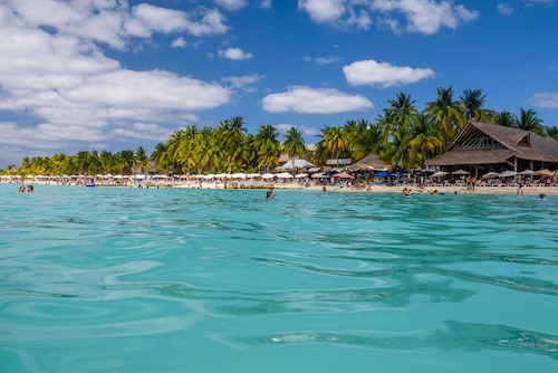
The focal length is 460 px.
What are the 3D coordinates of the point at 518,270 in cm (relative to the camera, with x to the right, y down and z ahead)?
(366, 129, 689)

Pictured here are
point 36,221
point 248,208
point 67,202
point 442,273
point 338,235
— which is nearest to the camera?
point 442,273

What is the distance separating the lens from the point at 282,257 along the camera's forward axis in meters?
8.15

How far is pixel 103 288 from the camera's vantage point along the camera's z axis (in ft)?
19.4

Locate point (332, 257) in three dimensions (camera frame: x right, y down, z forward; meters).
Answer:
(0.94, 1.25, 8.07)

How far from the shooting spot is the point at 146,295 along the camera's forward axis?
559 cm

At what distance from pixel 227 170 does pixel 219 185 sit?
1394 cm

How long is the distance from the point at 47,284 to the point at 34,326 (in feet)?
5.98

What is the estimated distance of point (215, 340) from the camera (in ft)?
13.4

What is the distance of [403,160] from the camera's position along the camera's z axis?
50323 mm

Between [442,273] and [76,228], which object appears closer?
[442,273]

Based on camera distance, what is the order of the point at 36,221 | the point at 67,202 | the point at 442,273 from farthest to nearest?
the point at 67,202
the point at 36,221
the point at 442,273

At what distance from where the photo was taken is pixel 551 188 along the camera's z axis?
107 ft

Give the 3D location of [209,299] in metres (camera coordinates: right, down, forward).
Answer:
(-0.81, 1.32, 5.38)

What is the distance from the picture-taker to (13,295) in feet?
18.4

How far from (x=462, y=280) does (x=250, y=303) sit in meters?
3.01

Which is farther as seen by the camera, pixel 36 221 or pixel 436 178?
pixel 436 178

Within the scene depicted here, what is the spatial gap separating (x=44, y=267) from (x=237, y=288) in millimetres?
3427

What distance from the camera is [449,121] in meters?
51.2

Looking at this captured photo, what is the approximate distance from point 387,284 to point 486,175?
39.5m

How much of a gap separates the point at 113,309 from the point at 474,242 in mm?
7877

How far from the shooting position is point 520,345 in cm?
384

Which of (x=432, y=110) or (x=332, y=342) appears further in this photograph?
(x=432, y=110)
